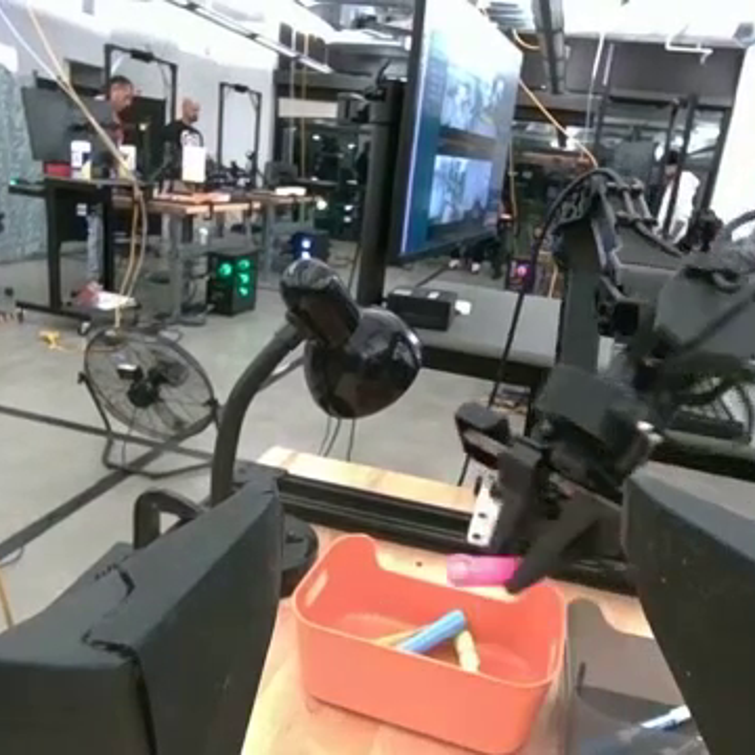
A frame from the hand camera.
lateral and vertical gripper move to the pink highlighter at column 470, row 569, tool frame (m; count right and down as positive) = [0.044, 0.203]
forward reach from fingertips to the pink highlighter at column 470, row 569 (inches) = 10.7
